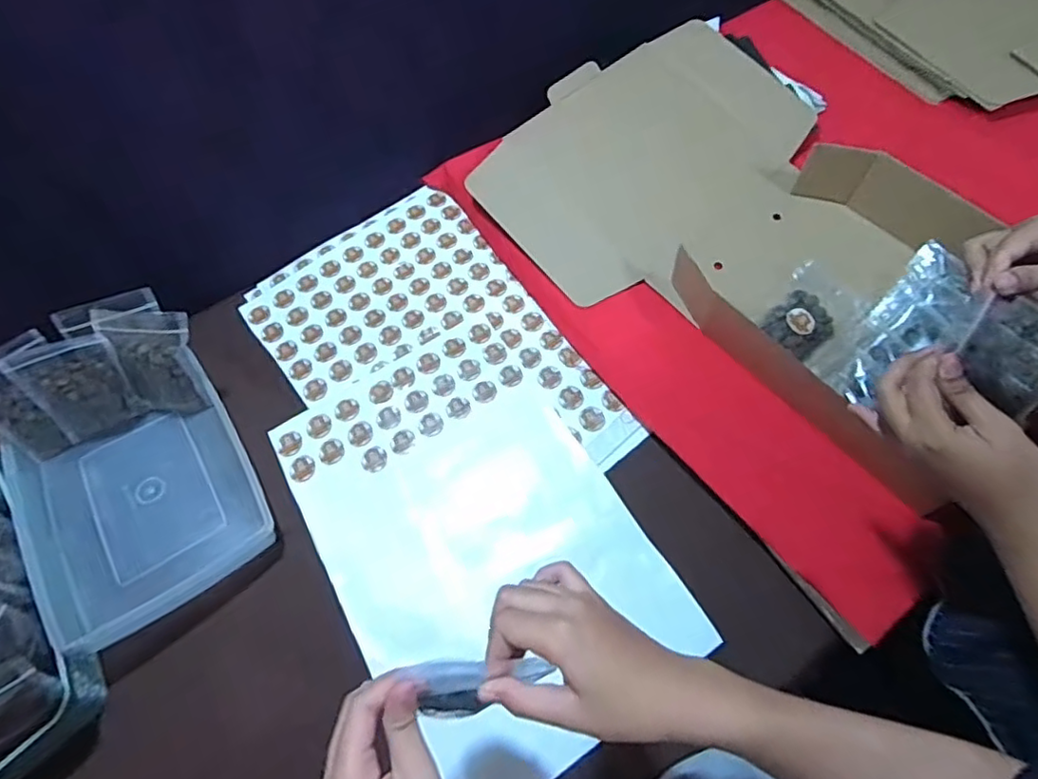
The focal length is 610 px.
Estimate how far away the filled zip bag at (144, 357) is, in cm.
71.8
